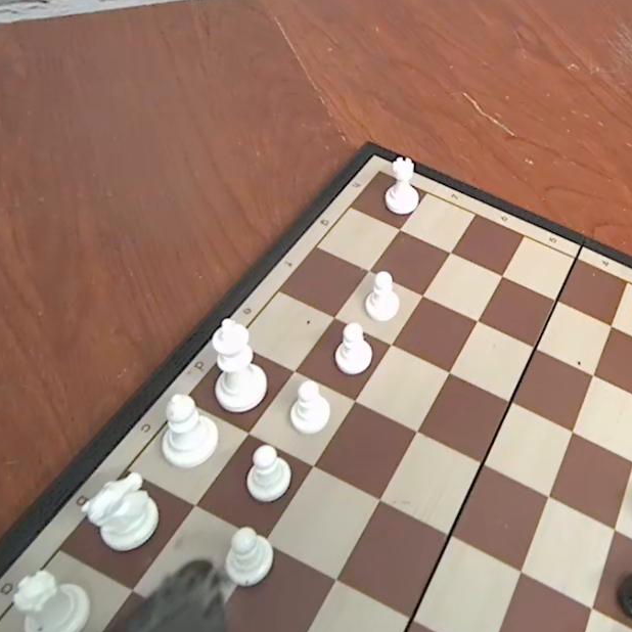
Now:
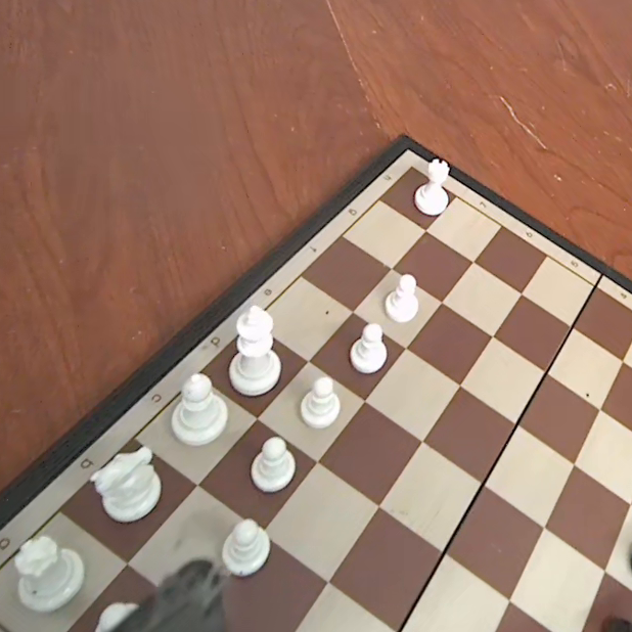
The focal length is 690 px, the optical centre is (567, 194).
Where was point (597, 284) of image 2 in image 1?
[578, 256]
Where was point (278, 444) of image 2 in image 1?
[269, 452]
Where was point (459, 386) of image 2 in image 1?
[449, 373]
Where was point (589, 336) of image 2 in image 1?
[575, 307]
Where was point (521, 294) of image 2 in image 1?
[501, 276]
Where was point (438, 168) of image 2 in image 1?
[403, 166]
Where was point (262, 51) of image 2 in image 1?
[220, 84]
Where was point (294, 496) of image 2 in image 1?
[292, 502]
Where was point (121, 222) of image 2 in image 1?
[95, 267]
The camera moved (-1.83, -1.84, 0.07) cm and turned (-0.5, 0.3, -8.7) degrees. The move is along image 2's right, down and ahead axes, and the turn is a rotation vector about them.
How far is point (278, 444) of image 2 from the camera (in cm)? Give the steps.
In image 1: (269, 452)
Lens distortion: small, but non-square pixels can throw off triangulation
Depth by eye ≈ 26.6 cm
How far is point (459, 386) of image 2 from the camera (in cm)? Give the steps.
In image 1: (449, 373)
Lens distortion: small, but non-square pixels can throw off triangulation
Depth by eye ≈ 33.0 cm
